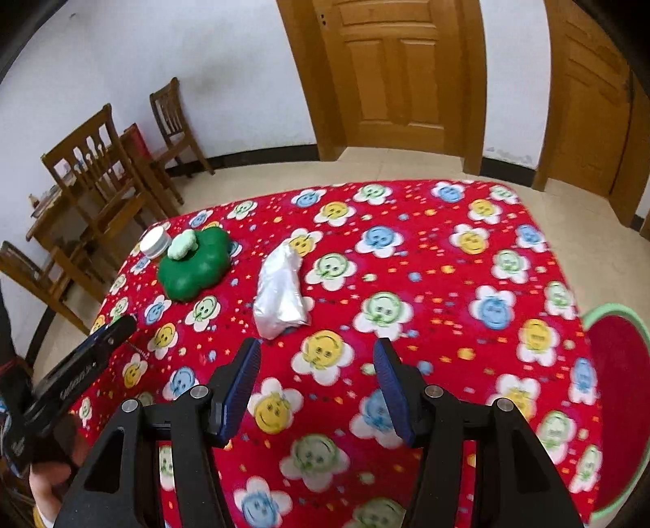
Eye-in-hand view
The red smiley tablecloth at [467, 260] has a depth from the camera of 18.6 centimetres.
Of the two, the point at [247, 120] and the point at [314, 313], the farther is the point at [247, 120].
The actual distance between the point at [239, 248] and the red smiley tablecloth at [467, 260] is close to 22.3 centimetres.
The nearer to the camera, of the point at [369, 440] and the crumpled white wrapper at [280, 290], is the point at [369, 440].
